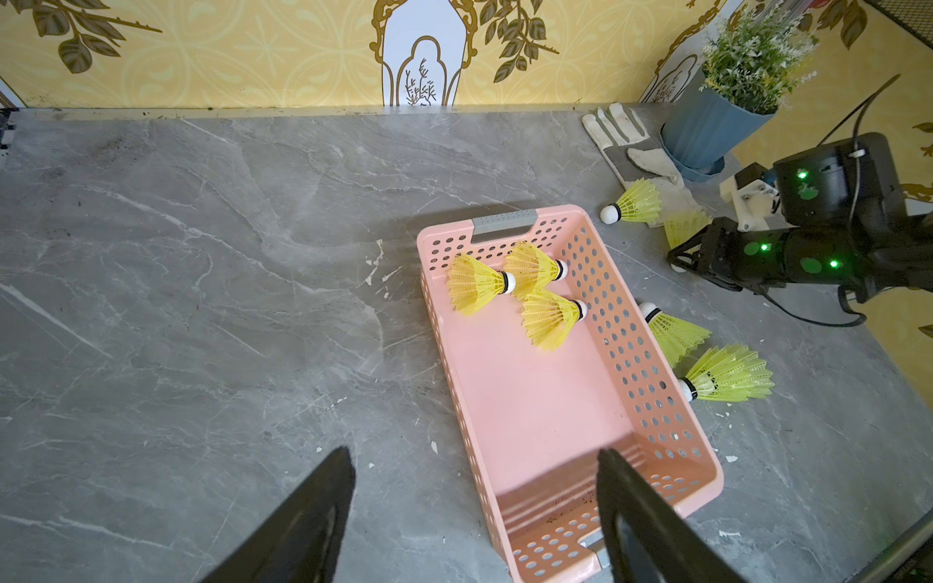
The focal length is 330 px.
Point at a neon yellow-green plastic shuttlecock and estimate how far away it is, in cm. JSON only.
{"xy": [552, 312], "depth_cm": 37.8}
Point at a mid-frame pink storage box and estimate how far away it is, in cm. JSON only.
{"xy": [542, 407], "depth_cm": 36.0}
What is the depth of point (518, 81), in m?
0.58
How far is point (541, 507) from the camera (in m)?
0.32
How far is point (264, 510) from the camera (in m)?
0.27
